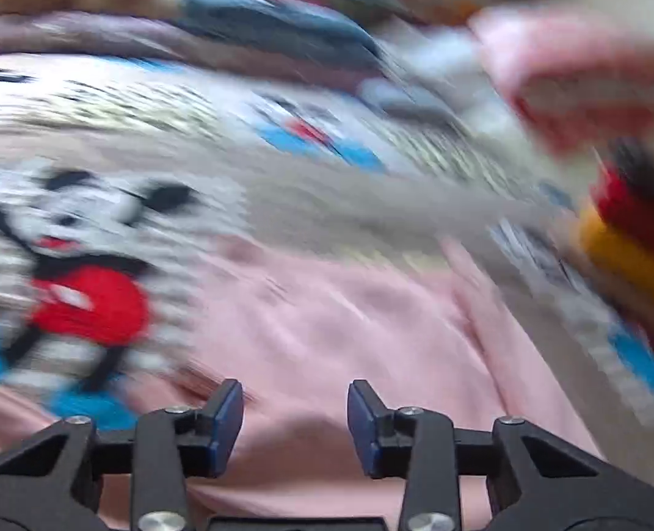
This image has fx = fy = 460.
Which sits in front relative to the camera, the spot at 364,88 or the cartoon-print bed blanket at 82,235? Format: JSON
=> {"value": "cartoon-print bed blanket at 82,235"}
Depth of the spot at 416,87 from the viewer, in centimetres? Format: JSON
=> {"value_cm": 124.7}
What's the depth to the pink sweatshirt at 326,332, in centimetres? Format: JSON
=> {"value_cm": 29.3}
I need to know: is the spot at 292,44 nearer the camera than the spot at 230,82 is? Format: JSON
=> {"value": false}
What is the distance between the camera and the spot at 201,151, in centimetres? Format: JSON
=> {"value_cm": 52.4}
